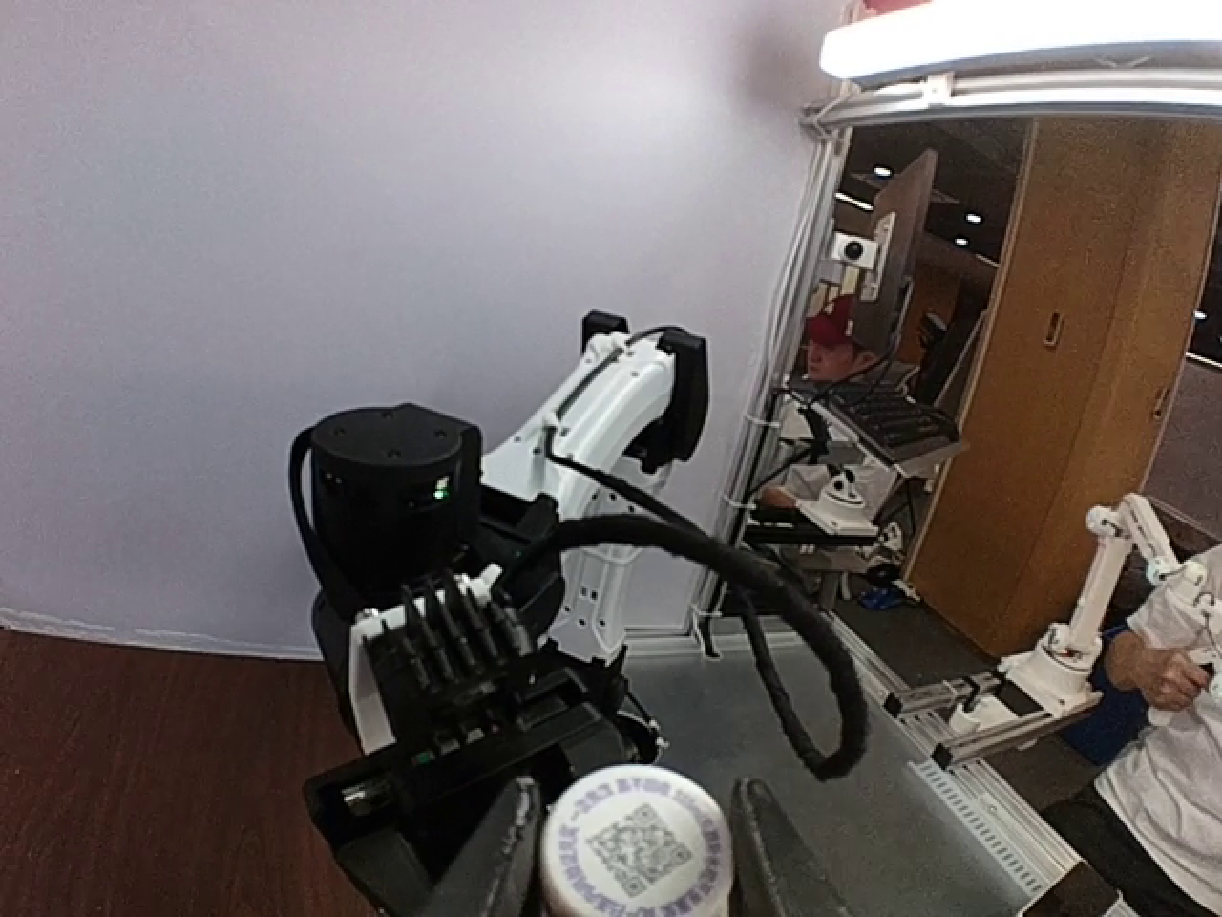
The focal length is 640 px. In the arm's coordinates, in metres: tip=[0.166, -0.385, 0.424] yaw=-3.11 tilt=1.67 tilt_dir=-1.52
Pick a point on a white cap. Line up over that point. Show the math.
White cap: at (634, 835)
Where the gripper would land: (634, 811)
Offset right in the picture ≈ -0.001 m
Offset up in the picture ≈ -0.011 m
Picture right, in the arm's axes = (cos(yaw), sin(yaw)) = (cos(-3.11), sin(-3.11)) = (-1.000, -0.032)
Picture up, in the arm's axes = (-sin(yaw), cos(yaw)) = (0.032, -1.000)
Move = offset right × picture right + offset up × picture up = -0.001 × (-1.000, -0.032) + (-0.011) × (0.032, -1.000) = (0.001, 0.011) m
Goal = tip + move = (0.166, -0.385) + (0.001, 0.011) = (0.167, -0.374) m
Distance to move = √(0.001² + 0.011²) = 0.011 m
Lined up before moving (within 0.02 m)? 0.011 < 0.02, so yes
